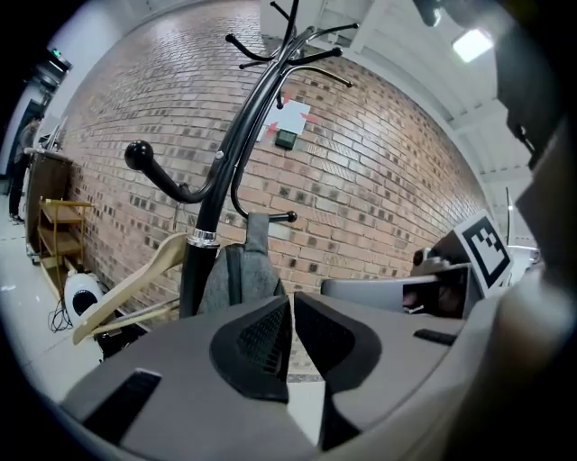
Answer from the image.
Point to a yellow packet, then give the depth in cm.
I can't spot any yellow packet.

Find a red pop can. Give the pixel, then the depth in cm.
I can't tell, because I don't see any red pop can.

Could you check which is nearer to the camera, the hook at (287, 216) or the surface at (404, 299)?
the surface at (404, 299)

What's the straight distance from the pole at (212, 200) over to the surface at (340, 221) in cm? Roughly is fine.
about 57 centimeters

